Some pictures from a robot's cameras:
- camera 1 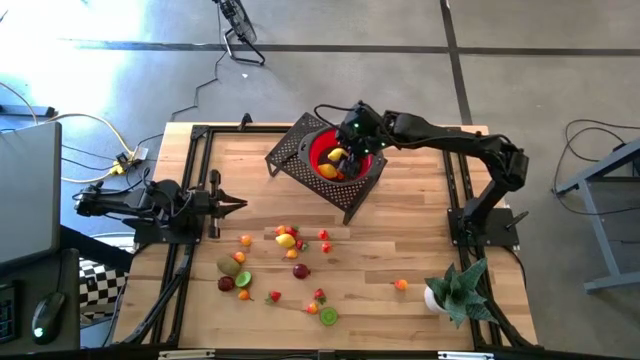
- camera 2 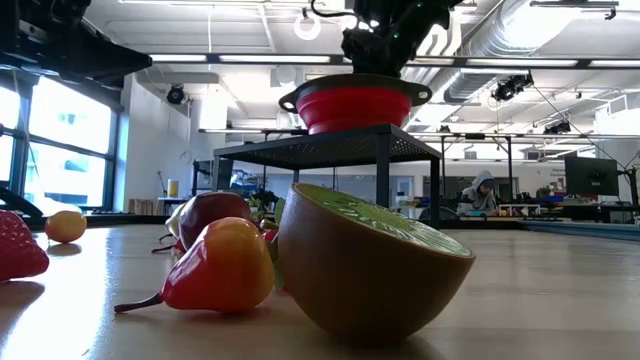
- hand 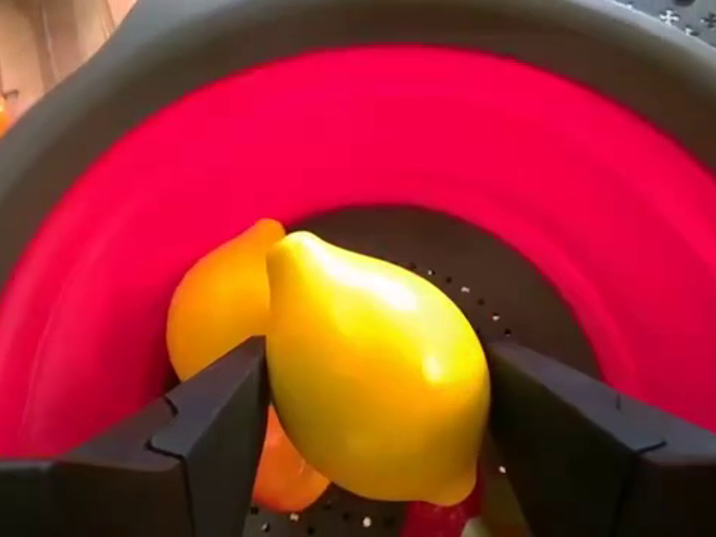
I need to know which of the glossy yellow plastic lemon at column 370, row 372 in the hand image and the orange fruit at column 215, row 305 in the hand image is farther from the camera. The orange fruit
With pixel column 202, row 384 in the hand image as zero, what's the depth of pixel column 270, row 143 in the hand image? 6.1 cm
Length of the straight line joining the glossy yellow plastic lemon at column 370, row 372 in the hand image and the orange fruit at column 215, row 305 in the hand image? 6.1 cm
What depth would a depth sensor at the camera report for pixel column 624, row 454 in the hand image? 6.2 cm
